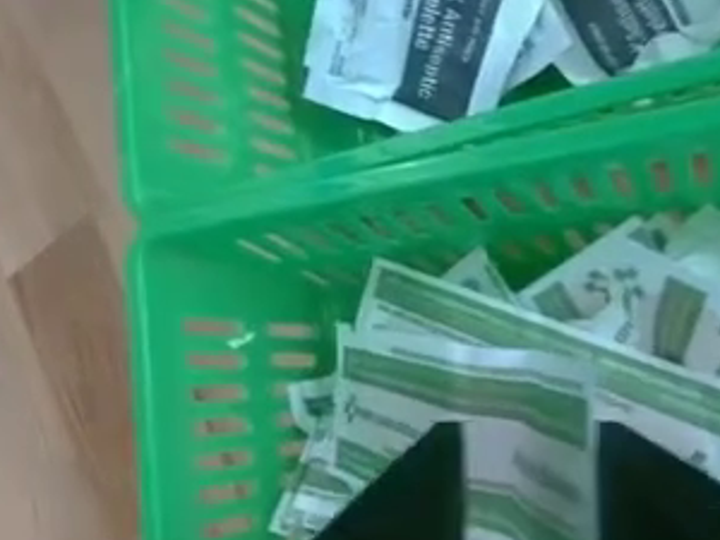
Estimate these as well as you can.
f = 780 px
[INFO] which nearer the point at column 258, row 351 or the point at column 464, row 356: The point at column 464, row 356
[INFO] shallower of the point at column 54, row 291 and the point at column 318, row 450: The point at column 318, row 450
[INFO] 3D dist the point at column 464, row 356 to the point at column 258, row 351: 5.9 centimeters
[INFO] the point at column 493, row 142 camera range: 13.5 centimeters
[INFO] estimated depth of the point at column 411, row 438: 14.2 centimeters
